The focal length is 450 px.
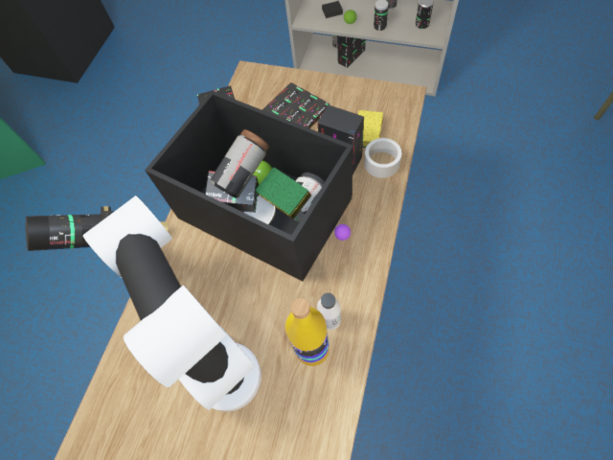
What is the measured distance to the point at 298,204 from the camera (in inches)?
40.43

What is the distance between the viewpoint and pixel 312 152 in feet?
3.47

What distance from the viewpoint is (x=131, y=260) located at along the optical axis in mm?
760

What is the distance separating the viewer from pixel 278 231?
88.7 cm

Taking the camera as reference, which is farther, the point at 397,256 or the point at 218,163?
the point at 397,256

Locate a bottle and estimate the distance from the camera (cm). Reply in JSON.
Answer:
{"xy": [329, 310], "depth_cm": 90.7}

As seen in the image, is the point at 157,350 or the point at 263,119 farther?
the point at 263,119

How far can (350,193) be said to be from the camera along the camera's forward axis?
1120mm

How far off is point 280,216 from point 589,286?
1.37 m

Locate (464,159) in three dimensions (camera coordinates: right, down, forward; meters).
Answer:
(0.740, -0.331, 2.101)

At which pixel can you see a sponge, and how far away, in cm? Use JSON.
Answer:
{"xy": [283, 193], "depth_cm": 104.2}

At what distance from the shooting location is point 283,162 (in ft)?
3.84

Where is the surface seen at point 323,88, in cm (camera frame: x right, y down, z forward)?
(5.1, -42.6, 134.8)

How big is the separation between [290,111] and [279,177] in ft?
1.04

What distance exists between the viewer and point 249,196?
1068 millimetres

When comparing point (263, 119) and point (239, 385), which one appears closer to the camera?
point (239, 385)

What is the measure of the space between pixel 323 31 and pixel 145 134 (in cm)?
104.2

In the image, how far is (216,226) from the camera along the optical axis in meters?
1.05

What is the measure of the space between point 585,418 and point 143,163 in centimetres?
215.9
